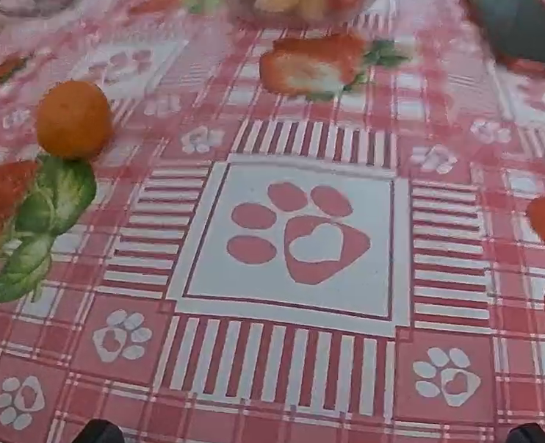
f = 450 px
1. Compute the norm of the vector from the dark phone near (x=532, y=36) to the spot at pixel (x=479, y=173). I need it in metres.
0.160 m
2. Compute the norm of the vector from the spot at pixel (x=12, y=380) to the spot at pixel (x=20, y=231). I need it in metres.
0.067 m
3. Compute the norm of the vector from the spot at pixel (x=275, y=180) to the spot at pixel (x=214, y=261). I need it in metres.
0.042 m
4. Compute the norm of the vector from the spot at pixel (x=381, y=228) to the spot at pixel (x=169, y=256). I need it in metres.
0.073 m
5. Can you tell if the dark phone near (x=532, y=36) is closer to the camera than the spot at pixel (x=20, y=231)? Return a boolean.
false
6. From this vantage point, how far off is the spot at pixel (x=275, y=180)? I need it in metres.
0.171 m
